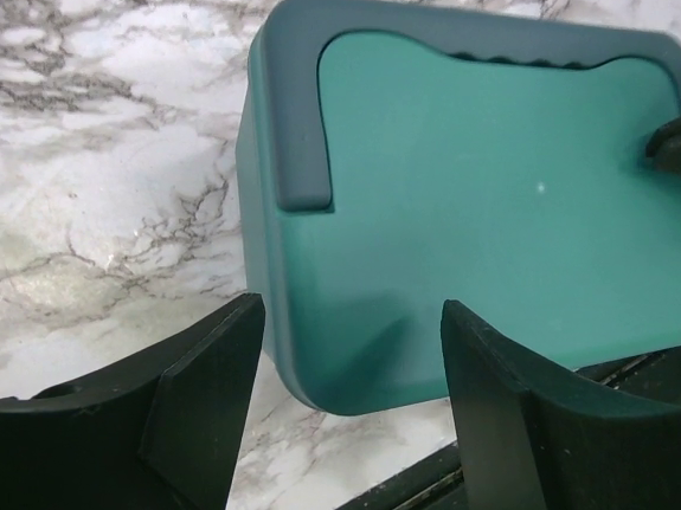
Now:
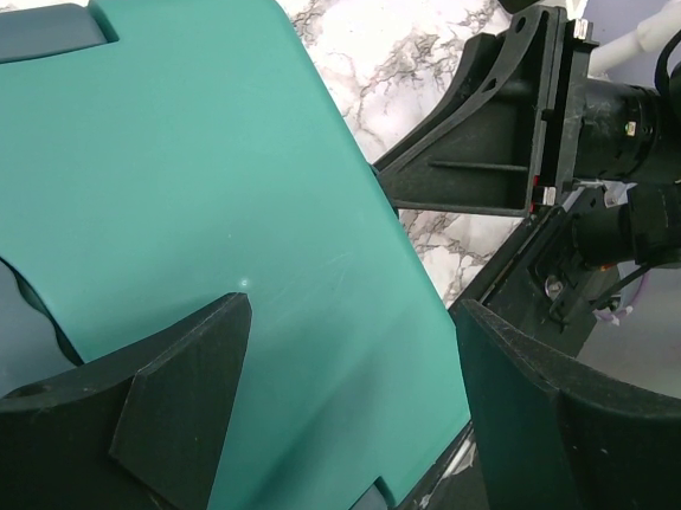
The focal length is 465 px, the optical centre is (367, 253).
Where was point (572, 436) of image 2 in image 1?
on the gripper
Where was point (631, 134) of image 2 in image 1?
out of view
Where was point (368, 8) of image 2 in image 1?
hidden
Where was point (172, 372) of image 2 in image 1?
on the gripper
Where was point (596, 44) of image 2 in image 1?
out of view
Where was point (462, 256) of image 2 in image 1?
hidden
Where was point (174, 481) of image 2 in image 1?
on the gripper
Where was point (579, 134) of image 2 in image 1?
out of view
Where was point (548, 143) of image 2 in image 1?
out of view
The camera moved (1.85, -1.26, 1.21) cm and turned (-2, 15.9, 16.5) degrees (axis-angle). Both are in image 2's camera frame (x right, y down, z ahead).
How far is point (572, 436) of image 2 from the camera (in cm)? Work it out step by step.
Same point in image 1: it moves with the camera, so can't triangulate
Estimated depth ≈ 6.6 cm
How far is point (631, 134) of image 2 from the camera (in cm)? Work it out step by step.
Same point in image 1: out of view, so can't triangulate
Estimated depth ≈ 24.5 cm
